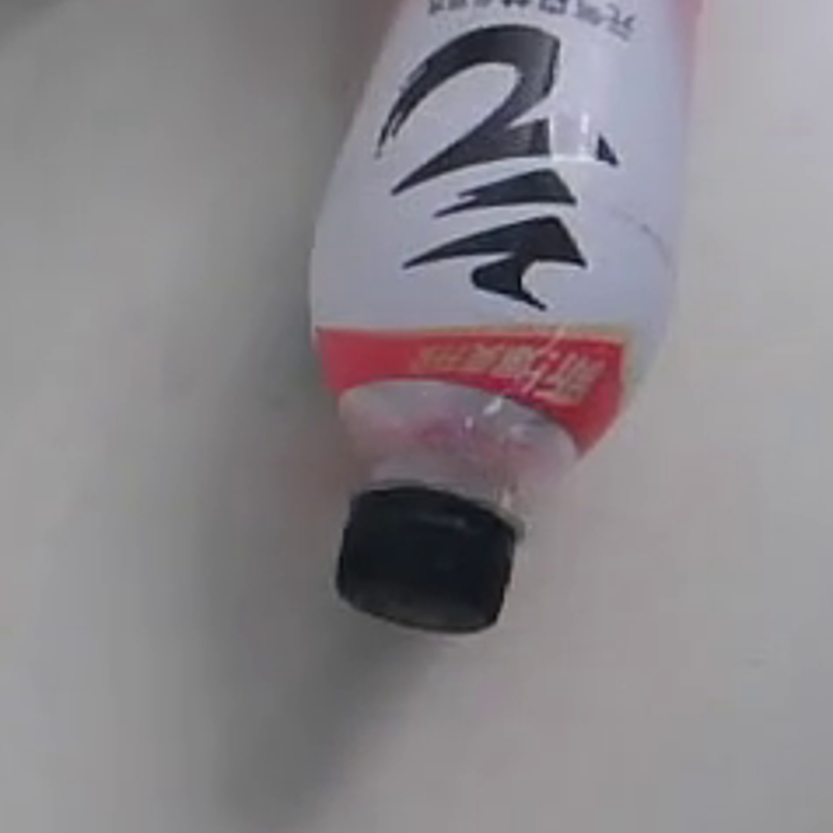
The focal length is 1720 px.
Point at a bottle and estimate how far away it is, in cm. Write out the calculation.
Pixel: (498, 229)
Edge pixels: (343, 153), (680, 218)
Apparent size = √((680 − 343)² + (218 − 153)²) = 343 px
Actual size ≈ 6.1 cm
Distance from the camera = focal length × actual size ÷ apparent size = 1720 × 6.1 ÷ 343 = 30.6 cm
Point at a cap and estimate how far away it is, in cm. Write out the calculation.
Pixel: (428, 558)
Edge pixels: (343, 538), (509, 580)
Apparent size = √((509 − 343)² + (580 − 538)²) = 171 px
Actual size ≈ 3.0 cm
Distance from the camera = focal length × actual size ÷ apparent size = 1720 × 3.0 ÷ 171 = 30.2 cm
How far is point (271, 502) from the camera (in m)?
0.339
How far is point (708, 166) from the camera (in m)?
0.370
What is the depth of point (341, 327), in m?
0.302
